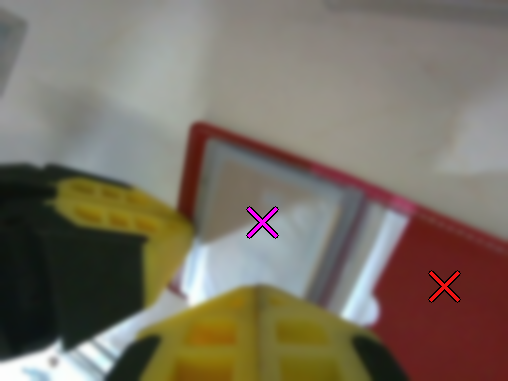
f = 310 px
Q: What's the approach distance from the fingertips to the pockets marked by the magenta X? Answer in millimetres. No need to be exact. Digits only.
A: 46
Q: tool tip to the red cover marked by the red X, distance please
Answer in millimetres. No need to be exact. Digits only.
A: 71
